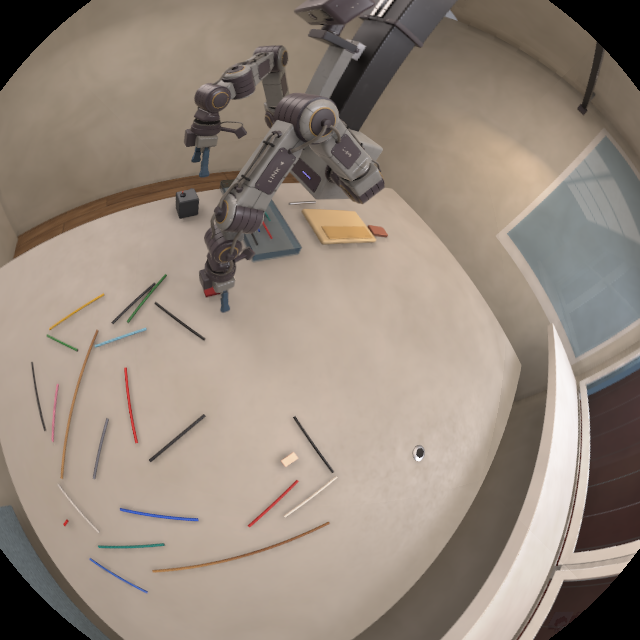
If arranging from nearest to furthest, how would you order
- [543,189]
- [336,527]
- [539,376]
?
[336,527]
[543,189]
[539,376]

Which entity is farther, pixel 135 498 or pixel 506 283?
pixel 506 283

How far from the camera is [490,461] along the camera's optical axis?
696mm

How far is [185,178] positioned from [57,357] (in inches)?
83.81

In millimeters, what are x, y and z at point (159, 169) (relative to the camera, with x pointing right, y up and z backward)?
(-1445, 1355, -1482)

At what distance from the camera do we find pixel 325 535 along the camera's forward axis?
0.397m

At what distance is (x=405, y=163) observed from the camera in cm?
188.9

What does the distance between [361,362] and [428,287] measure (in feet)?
1.934

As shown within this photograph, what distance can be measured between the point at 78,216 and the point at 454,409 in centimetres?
280.9

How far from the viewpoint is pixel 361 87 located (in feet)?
1.259

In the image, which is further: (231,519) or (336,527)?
(336,527)

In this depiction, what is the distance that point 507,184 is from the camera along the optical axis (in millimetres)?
1276

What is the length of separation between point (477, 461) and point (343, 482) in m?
0.613

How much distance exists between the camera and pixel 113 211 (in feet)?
4.156

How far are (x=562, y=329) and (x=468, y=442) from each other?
167.5 cm

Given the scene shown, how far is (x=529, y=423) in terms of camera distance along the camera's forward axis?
4.420 ft

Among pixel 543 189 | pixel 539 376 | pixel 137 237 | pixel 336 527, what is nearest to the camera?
pixel 336 527

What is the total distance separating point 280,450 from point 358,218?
971 millimetres

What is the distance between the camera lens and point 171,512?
305 mm

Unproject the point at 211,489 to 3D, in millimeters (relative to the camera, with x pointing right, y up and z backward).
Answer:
(-227, -354, -370)

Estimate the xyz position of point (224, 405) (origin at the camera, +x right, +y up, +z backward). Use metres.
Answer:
(-0.211, -0.189, -0.472)

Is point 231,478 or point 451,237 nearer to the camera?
point 231,478

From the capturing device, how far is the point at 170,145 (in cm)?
135.1
